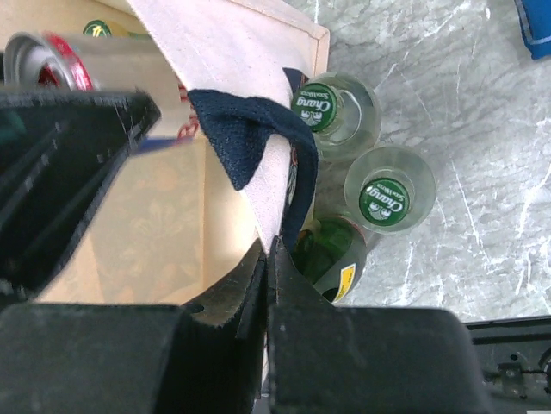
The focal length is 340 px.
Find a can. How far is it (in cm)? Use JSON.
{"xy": [77, 62], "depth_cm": 11.6}
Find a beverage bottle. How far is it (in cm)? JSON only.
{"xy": [389, 183], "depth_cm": 18.3}
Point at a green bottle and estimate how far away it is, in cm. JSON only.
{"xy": [330, 254], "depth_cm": 26.8}
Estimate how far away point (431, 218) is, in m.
0.334
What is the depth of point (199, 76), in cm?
12.0
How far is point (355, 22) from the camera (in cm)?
33.0
